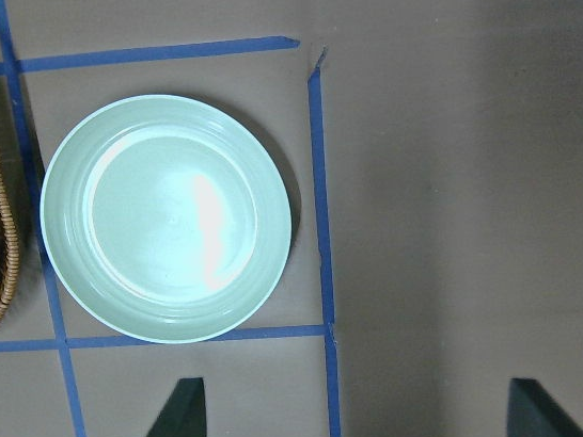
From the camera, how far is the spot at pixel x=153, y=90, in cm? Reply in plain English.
The distance from the camera to the spot at pixel x=153, y=90 is 40.2 cm.
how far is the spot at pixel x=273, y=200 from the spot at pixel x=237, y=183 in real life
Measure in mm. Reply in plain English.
The spot at pixel x=273, y=200 lies at a distance from the spot at pixel x=237, y=183 of about 33 mm.
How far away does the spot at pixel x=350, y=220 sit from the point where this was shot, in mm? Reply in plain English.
The distance between the lens and the spot at pixel x=350, y=220 is 412 mm.
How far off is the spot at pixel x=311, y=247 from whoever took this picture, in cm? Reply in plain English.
The depth of the spot at pixel x=311, y=247 is 42.0 cm.
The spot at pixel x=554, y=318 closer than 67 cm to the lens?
Yes
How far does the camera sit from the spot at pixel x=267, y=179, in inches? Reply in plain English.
The spot at pixel x=267, y=179 lies at roughly 15.6 in from the camera.
